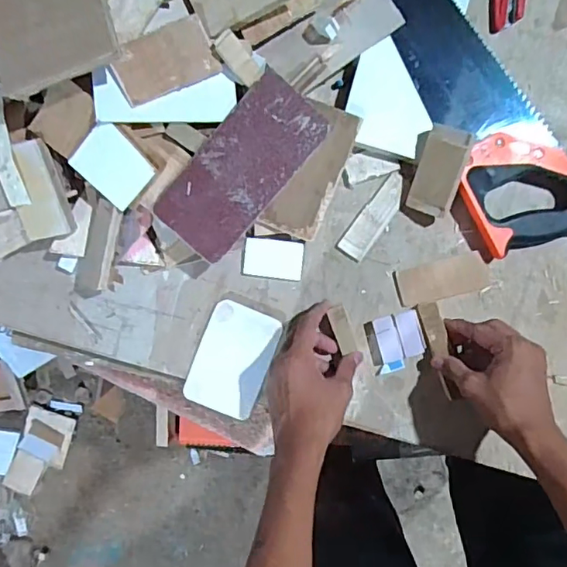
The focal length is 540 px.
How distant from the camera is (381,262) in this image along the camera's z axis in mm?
601

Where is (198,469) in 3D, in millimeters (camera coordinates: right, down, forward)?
(-212, 464, 1338)

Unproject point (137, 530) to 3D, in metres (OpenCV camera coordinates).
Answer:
(-0.369, 0.625, 1.351)

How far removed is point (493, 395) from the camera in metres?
0.501

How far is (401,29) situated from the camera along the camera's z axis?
22.37 inches

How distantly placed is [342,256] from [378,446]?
29.1 centimetres

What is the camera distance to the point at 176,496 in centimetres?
134.3

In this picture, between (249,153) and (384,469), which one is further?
(384,469)

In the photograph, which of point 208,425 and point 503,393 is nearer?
point 503,393

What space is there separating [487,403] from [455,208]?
0.704 ft

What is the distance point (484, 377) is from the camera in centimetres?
51.9

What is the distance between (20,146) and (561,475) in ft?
1.952

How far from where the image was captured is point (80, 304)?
0.628 meters

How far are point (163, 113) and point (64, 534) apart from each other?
1.234 metres

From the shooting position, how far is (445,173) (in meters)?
0.553

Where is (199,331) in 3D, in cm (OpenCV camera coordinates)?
(-9.7, 5.6, 61.8)

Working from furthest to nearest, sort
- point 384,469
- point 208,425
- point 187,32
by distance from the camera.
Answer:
point 384,469 → point 208,425 → point 187,32

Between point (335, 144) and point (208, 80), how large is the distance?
0.150 metres

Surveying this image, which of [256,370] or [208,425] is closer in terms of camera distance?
[256,370]

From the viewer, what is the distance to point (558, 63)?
23.11 inches

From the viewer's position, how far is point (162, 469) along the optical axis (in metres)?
1.351

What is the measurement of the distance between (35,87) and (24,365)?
954mm

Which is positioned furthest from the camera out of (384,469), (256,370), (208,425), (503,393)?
(384,469)
